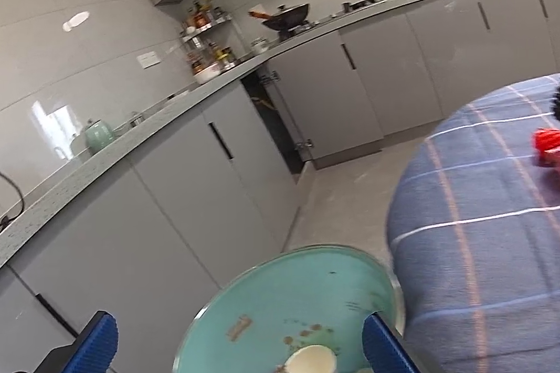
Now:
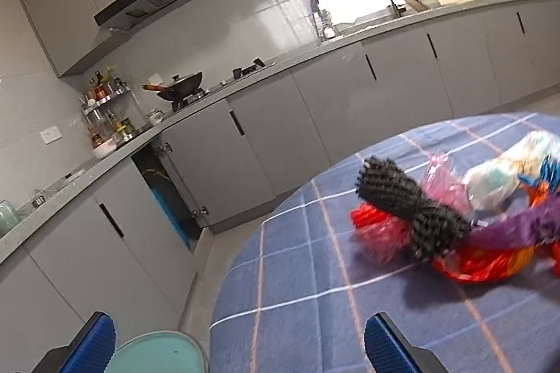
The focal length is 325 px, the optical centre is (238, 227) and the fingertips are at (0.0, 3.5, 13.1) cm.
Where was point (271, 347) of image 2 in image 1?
[487, 264]
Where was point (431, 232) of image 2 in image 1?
out of view
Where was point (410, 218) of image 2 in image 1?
out of view
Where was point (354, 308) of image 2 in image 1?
out of view
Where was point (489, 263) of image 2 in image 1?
out of view
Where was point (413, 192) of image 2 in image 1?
out of view
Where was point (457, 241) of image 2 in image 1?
out of view
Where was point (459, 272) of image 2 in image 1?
out of view
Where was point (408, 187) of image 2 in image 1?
out of view
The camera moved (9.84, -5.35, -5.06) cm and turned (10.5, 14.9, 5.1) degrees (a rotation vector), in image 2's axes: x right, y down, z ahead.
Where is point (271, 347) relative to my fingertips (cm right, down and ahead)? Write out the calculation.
In image 1: (487, 264)
Lens distortion: too large to triangulate
Estimated depth: about 26.0 cm
Right of the camera: about 2.7 cm
Down from the camera: about 10.2 cm
From the fingertips = (right, down, depth) - fingertips = (2.7, 10.2, 26.0) - (0.0, 3.5, 13.1) = (2.7, 6.7, 12.9) cm
Would closing now pinch that exact spot? no
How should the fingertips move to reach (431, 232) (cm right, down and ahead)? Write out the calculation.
In image 1: out of view, so can't triangulate
Estimated depth: about 21.0 cm
Right of the camera: about 14.2 cm
Down from the camera: about 0.4 cm
From the fingertips = (right, down, depth) - fingertips = (14.2, 0.4, 21.0) - (0.0, 3.5, 13.1) = (14.2, -3.1, 7.9) cm
Would closing now pinch that exact spot? no
